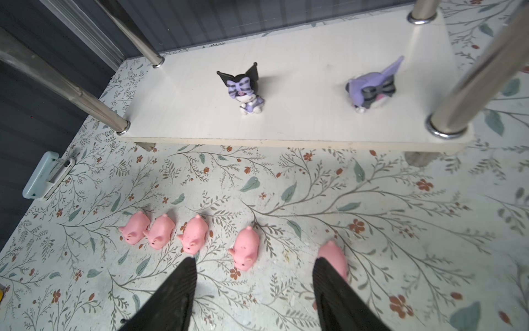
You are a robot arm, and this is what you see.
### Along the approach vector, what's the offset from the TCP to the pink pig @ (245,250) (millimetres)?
95 millimetres or so.

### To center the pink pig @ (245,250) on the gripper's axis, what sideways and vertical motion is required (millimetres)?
The gripper should go 10 millimetres to the left and 105 millimetres down.

